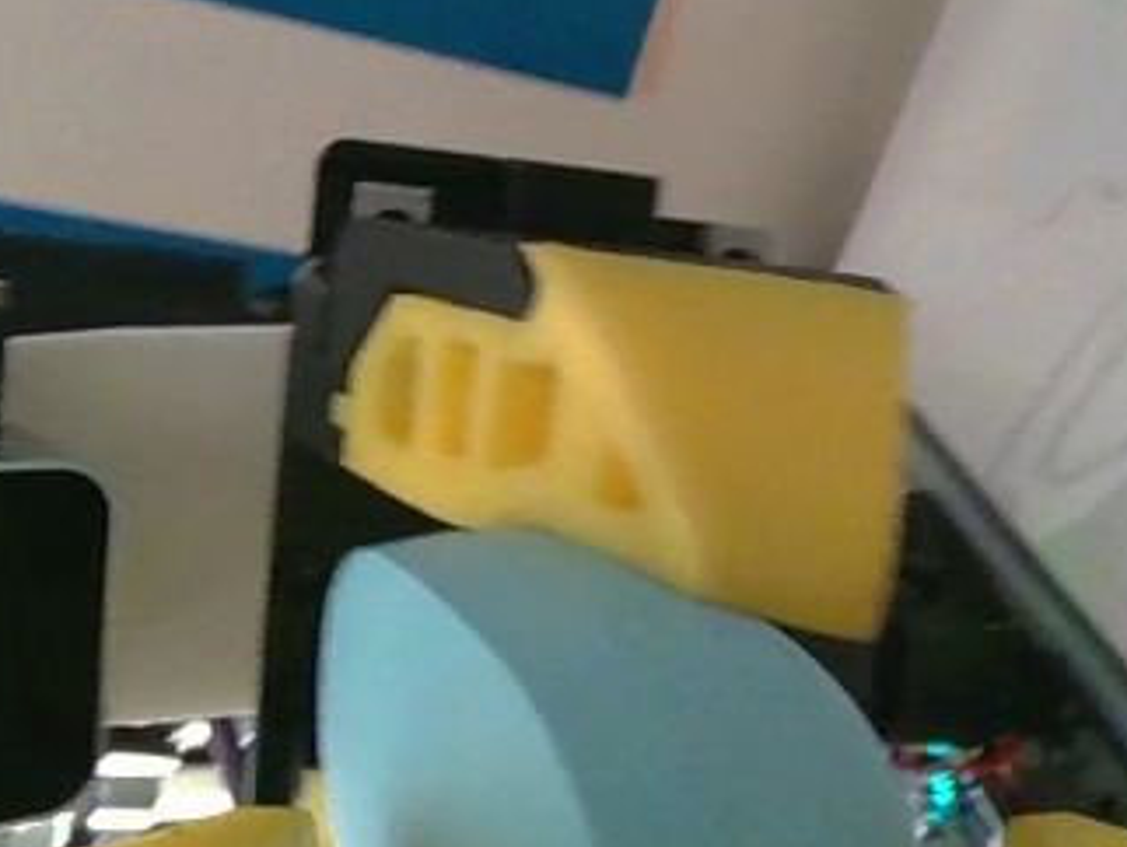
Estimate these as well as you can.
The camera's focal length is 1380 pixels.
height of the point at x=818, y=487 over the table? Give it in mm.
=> 332 mm.
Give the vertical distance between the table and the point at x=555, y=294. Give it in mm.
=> 350 mm.
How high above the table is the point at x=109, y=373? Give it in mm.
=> 381 mm.
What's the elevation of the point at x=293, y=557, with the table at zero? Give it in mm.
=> 358 mm.
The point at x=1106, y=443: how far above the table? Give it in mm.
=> 0 mm.
